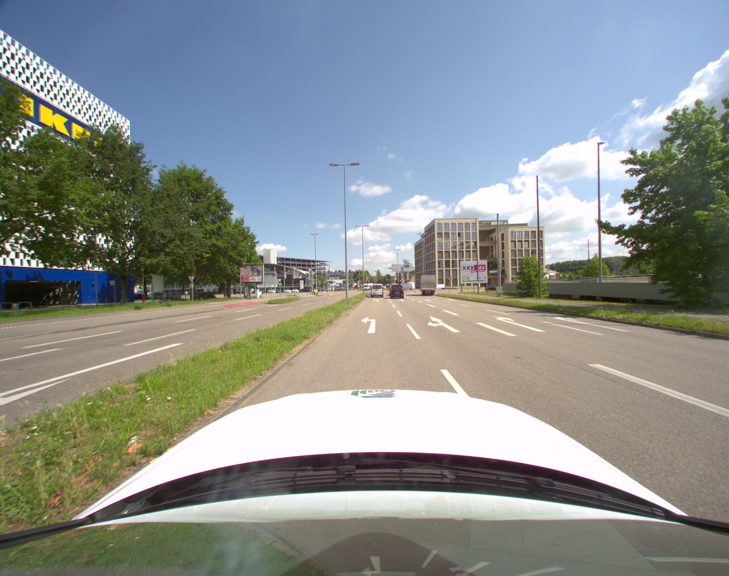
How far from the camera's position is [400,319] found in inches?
495

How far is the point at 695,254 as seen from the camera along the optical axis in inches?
553

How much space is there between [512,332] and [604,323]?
4.74 m

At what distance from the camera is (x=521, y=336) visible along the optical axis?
807cm

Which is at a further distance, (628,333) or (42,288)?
(42,288)

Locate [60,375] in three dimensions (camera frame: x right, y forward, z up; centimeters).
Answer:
(-576, 507, -163)

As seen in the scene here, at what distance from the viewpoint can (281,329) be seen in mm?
7770

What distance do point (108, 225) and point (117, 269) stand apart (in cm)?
524

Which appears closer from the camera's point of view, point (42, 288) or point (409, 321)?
point (409, 321)

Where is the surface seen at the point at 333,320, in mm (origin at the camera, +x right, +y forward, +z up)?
(-1511, 11551, -1437)

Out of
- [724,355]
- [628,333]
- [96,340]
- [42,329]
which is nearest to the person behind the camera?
[724,355]

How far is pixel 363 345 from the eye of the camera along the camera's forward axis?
23.8 feet

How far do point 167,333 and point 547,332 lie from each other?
526 inches

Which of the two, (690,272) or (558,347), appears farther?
(690,272)

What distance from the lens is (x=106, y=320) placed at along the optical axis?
16501 mm

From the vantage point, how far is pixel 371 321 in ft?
40.0

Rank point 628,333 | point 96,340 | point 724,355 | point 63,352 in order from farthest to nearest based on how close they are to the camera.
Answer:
point 96,340 > point 628,333 > point 63,352 > point 724,355

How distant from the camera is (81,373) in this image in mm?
5090

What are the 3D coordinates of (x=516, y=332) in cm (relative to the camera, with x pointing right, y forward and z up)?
(474, 878, -146)

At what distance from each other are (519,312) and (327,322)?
35.6ft

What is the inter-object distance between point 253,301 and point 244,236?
16927mm

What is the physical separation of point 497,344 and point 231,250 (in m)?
43.6

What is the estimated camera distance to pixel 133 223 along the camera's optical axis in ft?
96.0
